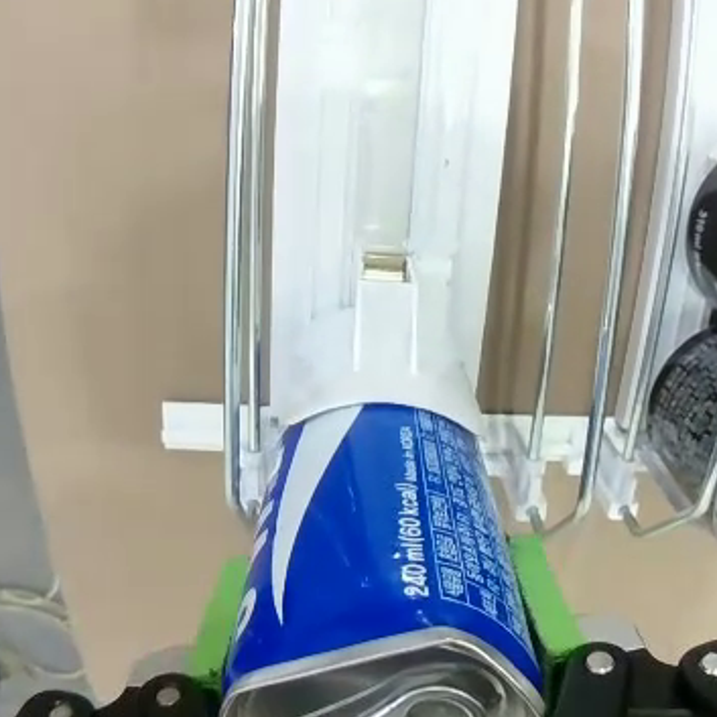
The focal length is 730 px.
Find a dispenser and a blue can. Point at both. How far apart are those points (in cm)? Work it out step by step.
Dispenser: at (417, 141), depth ≈ 20.0 cm
Blue can: at (372, 527), depth ≈ 11.7 cm
Gap in the image plane ≈ 9.2 cm
Depth gap = 20.0 - 11.7 = 8.3 cm
Straight-line distance = √(gap in the image plane² + depth gap²) = √(9.2² + 8.3²) = 12.4 cm
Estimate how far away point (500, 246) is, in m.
0.22
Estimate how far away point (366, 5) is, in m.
0.18
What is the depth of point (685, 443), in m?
0.20
